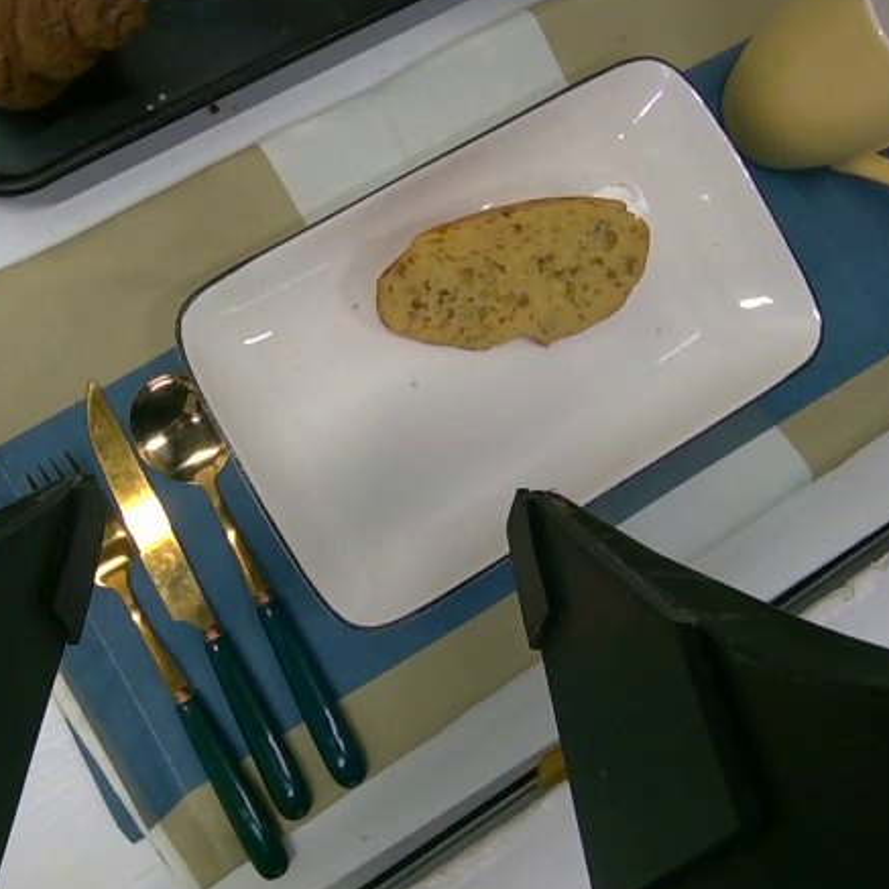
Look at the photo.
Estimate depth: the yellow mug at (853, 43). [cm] approx. 28.4 cm
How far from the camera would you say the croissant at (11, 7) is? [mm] approx. 292 mm
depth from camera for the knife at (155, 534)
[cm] approx. 32.7 cm
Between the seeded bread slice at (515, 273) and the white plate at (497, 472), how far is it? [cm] approx. 8.3 cm
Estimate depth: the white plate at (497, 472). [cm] approx. 33.8 cm
